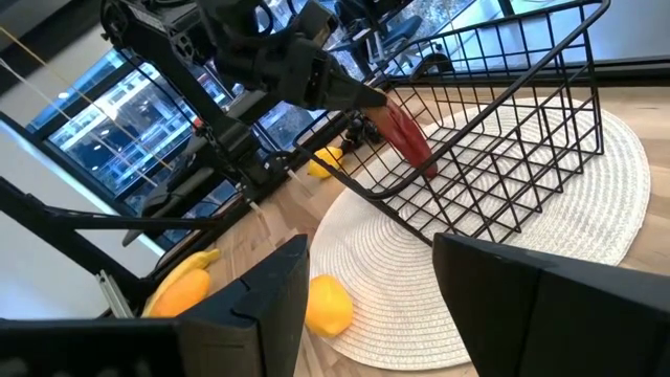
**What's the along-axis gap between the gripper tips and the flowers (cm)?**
Can't see any flowers

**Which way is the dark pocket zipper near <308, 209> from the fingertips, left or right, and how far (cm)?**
Not in frame

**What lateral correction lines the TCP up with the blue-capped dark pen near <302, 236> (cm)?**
Blue-capped dark pen not visible

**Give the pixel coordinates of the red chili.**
<407, 136>

